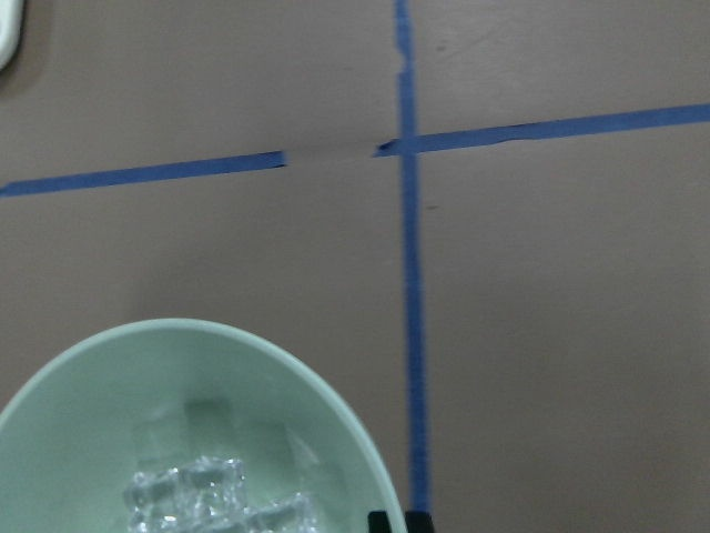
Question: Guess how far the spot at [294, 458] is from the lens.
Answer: 210 mm

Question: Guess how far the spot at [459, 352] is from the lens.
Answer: 267 mm

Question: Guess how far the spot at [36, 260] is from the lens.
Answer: 316 mm

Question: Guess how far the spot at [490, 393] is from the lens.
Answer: 260 mm

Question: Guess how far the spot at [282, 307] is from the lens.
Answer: 286 mm

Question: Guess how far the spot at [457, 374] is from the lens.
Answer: 265 mm

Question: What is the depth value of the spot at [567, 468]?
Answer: 247 mm

